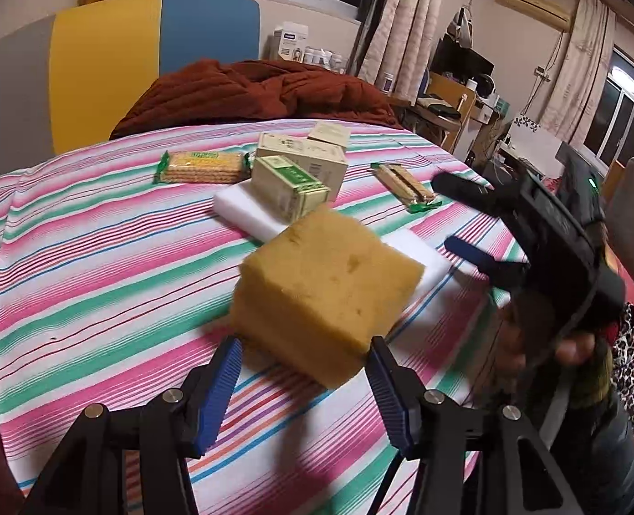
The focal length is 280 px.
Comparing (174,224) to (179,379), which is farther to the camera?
(174,224)

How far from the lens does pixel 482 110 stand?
1637 mm

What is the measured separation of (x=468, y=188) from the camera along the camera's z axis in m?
0.150

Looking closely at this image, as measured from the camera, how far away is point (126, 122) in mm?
367

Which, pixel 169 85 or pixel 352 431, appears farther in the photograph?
pixel 169 85

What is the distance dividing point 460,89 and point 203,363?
229.6cm

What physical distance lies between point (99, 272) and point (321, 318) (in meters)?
0.164

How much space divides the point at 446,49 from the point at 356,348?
2.539 metres

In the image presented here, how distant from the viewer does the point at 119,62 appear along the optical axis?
20.48 inches

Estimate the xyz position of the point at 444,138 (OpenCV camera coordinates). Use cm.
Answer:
(97.2, -89.9, 182.7)

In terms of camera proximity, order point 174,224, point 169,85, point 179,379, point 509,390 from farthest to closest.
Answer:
point 169,85, point 174,224, point 509,390, point 179,379

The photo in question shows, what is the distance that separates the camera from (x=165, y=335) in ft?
0.468

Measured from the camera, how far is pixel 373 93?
0.597 meters

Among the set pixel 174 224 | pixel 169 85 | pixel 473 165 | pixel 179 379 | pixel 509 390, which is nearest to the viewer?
pixel 179 379

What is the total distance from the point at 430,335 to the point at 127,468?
20.9cm

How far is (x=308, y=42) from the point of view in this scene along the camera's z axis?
1136 millimetres

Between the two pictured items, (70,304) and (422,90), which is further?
(422,90)

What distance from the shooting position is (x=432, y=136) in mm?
1783

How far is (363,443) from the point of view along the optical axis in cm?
12.4

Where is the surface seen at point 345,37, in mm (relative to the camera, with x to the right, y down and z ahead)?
(181, -1248, 1224)

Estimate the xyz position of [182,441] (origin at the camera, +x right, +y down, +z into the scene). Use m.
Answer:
(-0.036, 0.049, 0.057)

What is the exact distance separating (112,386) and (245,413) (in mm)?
75

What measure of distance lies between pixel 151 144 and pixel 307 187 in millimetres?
263
